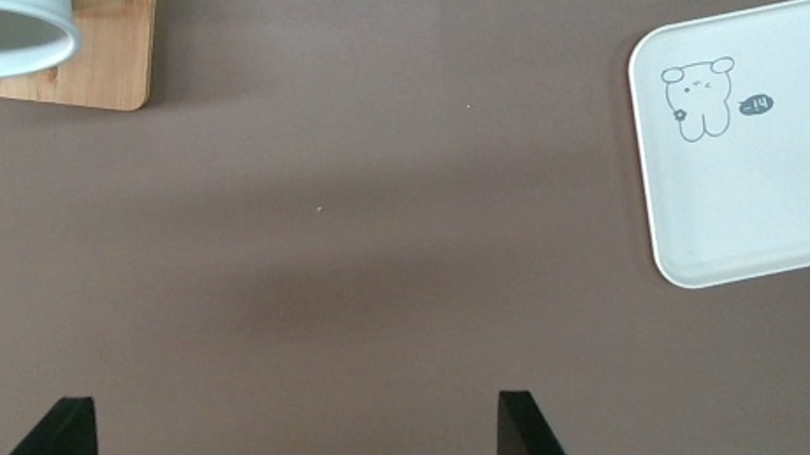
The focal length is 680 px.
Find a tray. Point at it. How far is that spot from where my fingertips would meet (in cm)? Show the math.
Where the fingertips would meet: at (301, 409), depth ≈ 16.4 cm
Tray: at (766, 108), depth ≈ 55.0 cm
Forward = object depth − fingertip depth = 55.0 − 16.4 = 38.6 cm
Right of the fingertips ≈ 35.4 cm
Down from the fingertips ≈ -9.8 cm
Total distance = √(forward² + right² + down²) = √(38.6² + 35.4² + (-9.8)²) = 53.3 cm
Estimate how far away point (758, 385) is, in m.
0.584
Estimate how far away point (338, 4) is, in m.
0.535
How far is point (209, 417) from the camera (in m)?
0.582
